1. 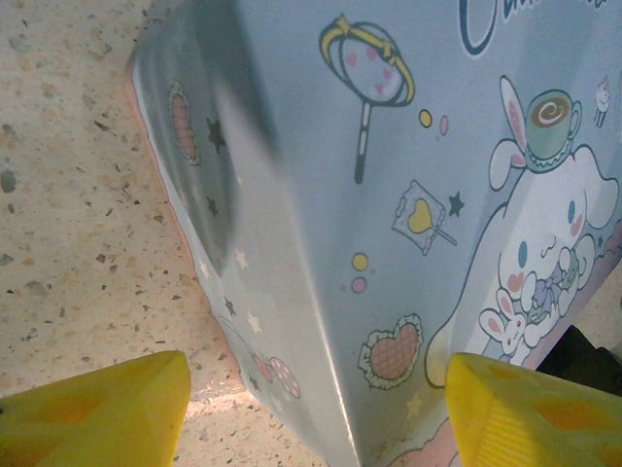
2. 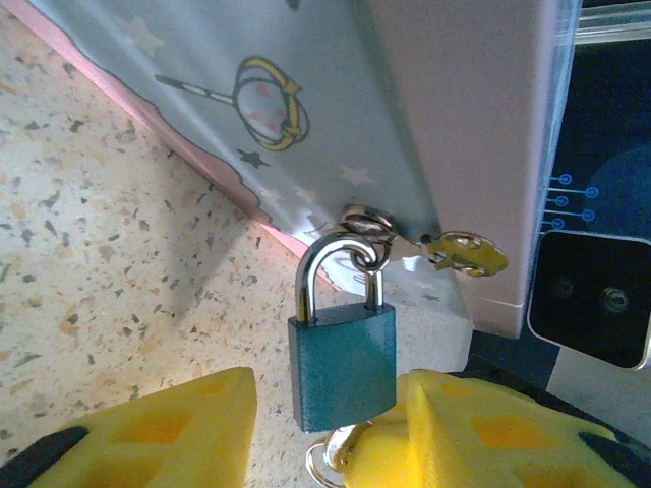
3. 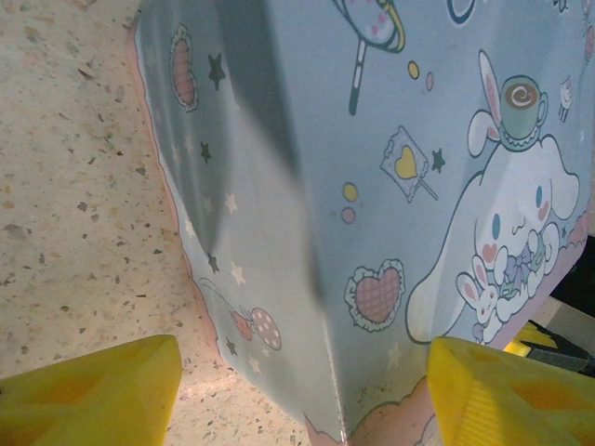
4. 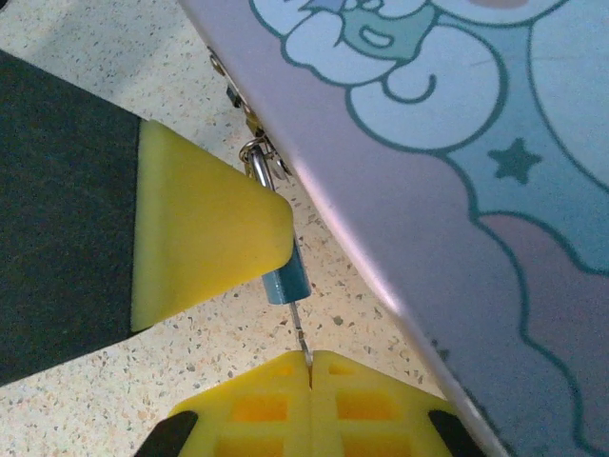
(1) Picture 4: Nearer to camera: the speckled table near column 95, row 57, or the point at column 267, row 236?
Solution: The point at column 267, row 236.
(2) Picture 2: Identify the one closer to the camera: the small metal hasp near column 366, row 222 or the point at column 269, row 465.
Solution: The small metal hasp near column 366, row 222.
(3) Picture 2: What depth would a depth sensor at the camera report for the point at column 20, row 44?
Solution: 63 mm.
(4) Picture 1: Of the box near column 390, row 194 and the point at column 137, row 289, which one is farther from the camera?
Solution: The point at column 137, row 289.
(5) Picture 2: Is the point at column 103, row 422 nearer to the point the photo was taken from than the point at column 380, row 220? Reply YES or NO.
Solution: YES.
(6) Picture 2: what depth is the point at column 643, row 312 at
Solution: 122 mm.
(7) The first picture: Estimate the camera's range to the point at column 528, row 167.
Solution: 99 mm.
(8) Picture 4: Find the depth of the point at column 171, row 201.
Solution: 62 mm.
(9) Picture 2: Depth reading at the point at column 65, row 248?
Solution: 74 mm.
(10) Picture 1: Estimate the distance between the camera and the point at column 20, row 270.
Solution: 98 mm.
